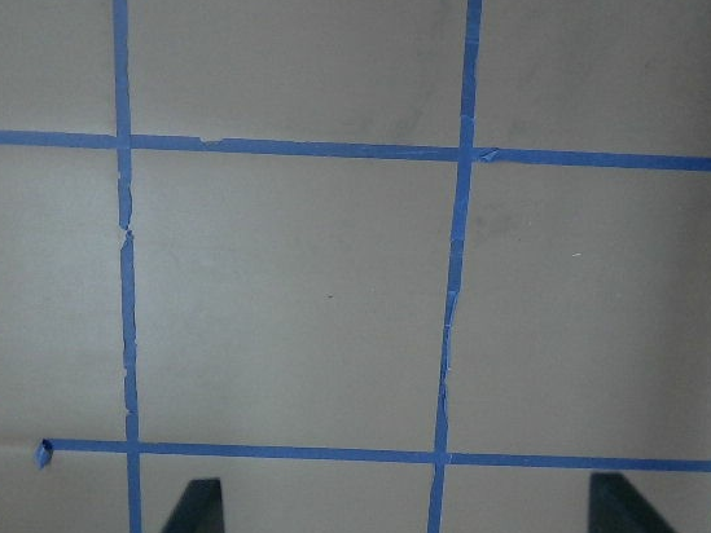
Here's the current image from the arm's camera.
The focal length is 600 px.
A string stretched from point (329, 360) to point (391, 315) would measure 59 mm.
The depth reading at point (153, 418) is 470 mm.
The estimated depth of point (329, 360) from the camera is 462 mm.
